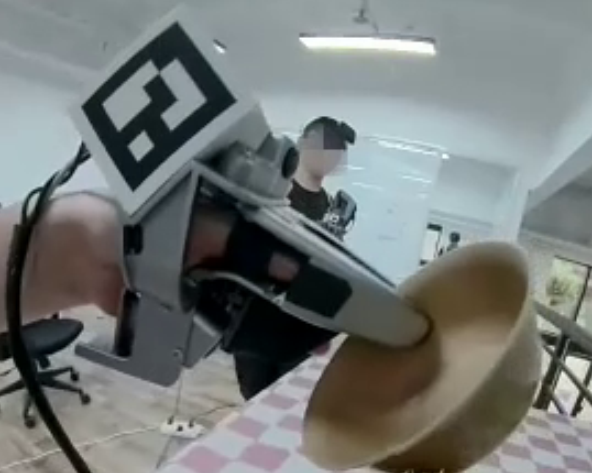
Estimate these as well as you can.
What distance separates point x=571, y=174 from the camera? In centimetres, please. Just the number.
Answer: 221.4
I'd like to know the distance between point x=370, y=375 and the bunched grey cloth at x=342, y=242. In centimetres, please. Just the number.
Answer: No bunched grey cloth visible
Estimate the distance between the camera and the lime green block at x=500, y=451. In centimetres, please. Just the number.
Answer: Not found
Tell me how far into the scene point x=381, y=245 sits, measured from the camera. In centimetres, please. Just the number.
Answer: 394.7
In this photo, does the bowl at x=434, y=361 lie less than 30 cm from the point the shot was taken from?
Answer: Yep
